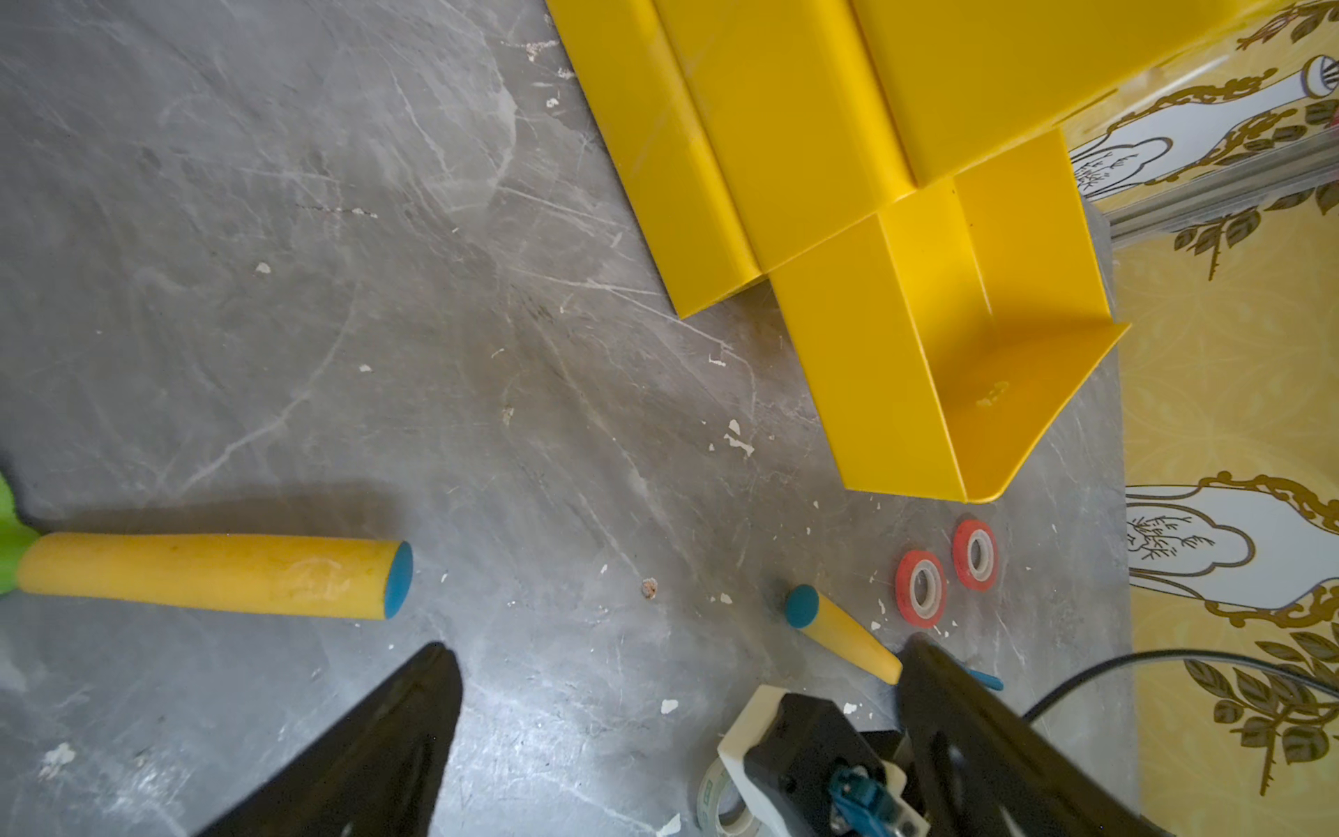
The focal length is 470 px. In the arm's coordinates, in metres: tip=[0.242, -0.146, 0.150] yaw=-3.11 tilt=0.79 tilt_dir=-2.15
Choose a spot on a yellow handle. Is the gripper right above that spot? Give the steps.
Yellow handle: at (844, 633)
Going straight down, the gripper lands at: (517, 564)
Error right in the image ≈ 0.194 m
Error up in the image ≈ -0.051 m
Image right, in the arm's axes = (cos(yaw), sin(yaw)) = (cos(-3.11), sin(-3.11)) = (-1.000, -0.032)
Image up, in the arm's axes = (-sin(yaw), cos(yaw)) = (0.032, -1.000)
Move = error right * image right + error up * image up = 0.194 * (-1.000, -0.032) + (-0.051) * (0.032, -1.000) = (-0.196, 0.045) m
New position = tip + move = (0.242, -0.146) + (-0.196, 0.045) = (0.046, -0.101) m
Distance to move = sqrt((-0.196)^2 + 0.045^2) = 0.201 m
Lined up (within 0.02 m)? 0.201 >= 0.02, so no
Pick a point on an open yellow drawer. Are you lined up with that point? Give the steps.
Open yellow drawer: at (1015, 347)
Going straight down, the gripper lands at: (517, 564)
Error right in the image ≈ 0.276 m
Error up in the image ≈ 0.113 m
Image right, in the arm's axes = (cos(yaw), sin(yaw)) = (cos(-3.11), sin(-3.11)) = (-1.000, -0.032)
Image up, in the arm's axes = (-sin(yaw), cos(yaw)) = (0.032, -1.000)
Move = error right * image right + error up * image up = 0.276 * (-1.000, -0.032) + 0.113 * (0.032, -1.000) = (-0.272, -0.122) m
New position = tip + move = (0.242, -0.146) + (-0.272, -0.122) = (-0.030, -0.268) m
Distance to move = sqrt((-0.272)^2 + (-0.122)^2) = 0.298 m
Lined up (within 0.02 m)? 0.298 >= 0.02, so no
